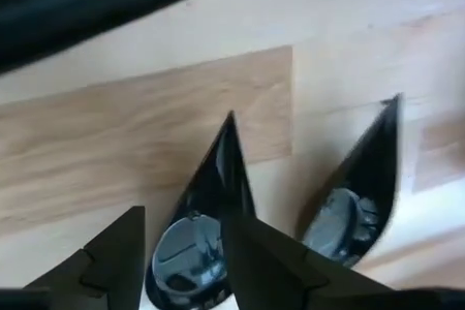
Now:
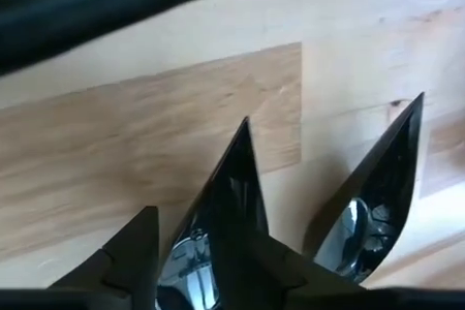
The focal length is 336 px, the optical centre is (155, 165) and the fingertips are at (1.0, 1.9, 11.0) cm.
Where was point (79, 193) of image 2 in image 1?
[91, 174]
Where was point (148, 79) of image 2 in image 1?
[153, 75]
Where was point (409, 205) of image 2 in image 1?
[392, 197]
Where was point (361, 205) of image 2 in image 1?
[350, 196]
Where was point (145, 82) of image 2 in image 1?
[150, 78]
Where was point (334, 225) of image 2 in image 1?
[320, 214]
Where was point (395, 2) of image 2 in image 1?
[383, 9]
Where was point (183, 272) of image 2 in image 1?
[180, 249]
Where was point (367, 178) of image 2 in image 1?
[351, 170]
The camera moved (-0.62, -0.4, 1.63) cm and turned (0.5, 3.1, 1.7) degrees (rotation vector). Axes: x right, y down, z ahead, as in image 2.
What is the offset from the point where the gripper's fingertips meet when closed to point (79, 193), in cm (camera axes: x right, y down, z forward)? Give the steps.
Same point in image 1: (91, 174)
Lens distortion: small
With the camera's turn undone = (91, 174) rotated by (-0.5, -3.1, -1.7) degrees = (72, 179)
Parallax in y = 179 − 193 = -14 px
Pixels from centre = 179 − 165 = 14 px
Depth = (focal length × move down − pixels from centre × move ahead) ÷ parallax = (336 × (-0.4) − 14 × 1.63) ÷ (-14) = (-134.4 − 22.82) ÷ (-14) = -157.22 ÷ (-14) = 11.2 cm
Right of the camera = (x − centre x) × depth ÷ focal length = (79 − 155) × 11.2 ÷ 336 = -2.5 cm
Down from the camera = (y − centre y) × depth ÷ focal length = (193 − 165) × 11.2 ÷ 336 = 0.9 cm
Offset = (right, down, depth) − fingertips = (-2.5, 0.9, 11.2) − (1.0, 1.9, 11.0) = (-3.5, -1.0, 0.2) cm
Would the fingertips close on that exact spot? maybe
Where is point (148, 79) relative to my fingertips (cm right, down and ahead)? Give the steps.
Same point in image 1: (153, 75)
Lens distortion: small
With the camera's turn undone = (153, 75) rotated by (-0.5, -3.1, -1.7) degrees = (132, 78)
Parallax in x = 132 − 148 = -16 px
Pixels from centre = 132 − 155 = -23 px
Depth = (focal length × move right − pixels from centre × move ahead) ÷ parallax = (336 × (-0.62) − (-23) × 1.63) ÷ (-16) = (-208.32 − (-37.49)) ÷ (-16) = -170.83 ÷ (-16) = 10.7 cm
Right of the camera = (x − centre x) × depth ÷ focal length = (148 − 155) × 10.7 ÷ 336 = -0.2 cm
Down from the camera = (y − centre y) × depth ÷ focal length = (79 − 165) × 10.7 ÷ 336 = -2.7 cm
Offset = (right, down, depth) − fingertips = (-0.2, -2.7, 10.7) − (1.0, 1.9, 11.0) = (-1.2, -4.6, -0.3) cm
Would the fingertips close on that exact spot? no
